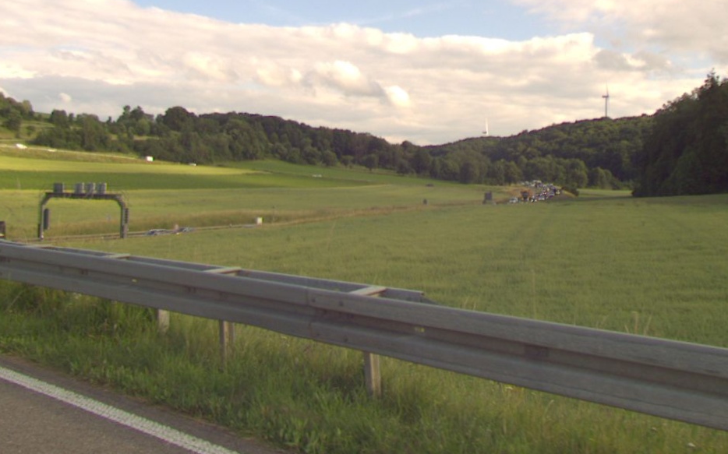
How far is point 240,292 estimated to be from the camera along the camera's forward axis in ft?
141

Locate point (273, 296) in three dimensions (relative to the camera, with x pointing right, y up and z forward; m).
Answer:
(-4.74, -3.48, 41.57)

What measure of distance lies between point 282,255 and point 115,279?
1602cm

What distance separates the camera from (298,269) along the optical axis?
52.6 metres

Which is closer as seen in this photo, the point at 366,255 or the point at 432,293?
the point at 432,293

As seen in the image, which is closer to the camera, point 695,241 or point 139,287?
point 139,287

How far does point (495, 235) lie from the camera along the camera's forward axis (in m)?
76.1

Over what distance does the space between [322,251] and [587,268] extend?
72.2 feet

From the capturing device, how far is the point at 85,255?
6596 cm

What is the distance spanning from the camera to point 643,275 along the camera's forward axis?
162ft

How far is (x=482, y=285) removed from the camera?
4535cm

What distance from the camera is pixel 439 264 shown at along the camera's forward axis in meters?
54.9

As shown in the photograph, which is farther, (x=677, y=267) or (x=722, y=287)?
(x=677, y=267)

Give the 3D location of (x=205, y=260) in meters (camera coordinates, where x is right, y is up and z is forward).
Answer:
(-12.07, -2.41, 60.20)

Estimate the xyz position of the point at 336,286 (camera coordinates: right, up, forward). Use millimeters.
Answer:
(-1530, -3232, 44777)

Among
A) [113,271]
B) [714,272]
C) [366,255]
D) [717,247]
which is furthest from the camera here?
[717,247]

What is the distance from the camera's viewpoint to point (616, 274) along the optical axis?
165ft

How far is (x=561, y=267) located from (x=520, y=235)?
884 inches

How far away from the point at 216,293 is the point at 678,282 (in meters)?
26.7

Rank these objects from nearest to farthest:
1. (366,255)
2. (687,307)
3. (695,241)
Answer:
(687,307), (366,255), (695,241)

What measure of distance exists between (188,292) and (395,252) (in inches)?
851

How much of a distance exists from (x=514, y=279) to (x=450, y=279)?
12.6 feet

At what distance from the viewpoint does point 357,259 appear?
5750 cm
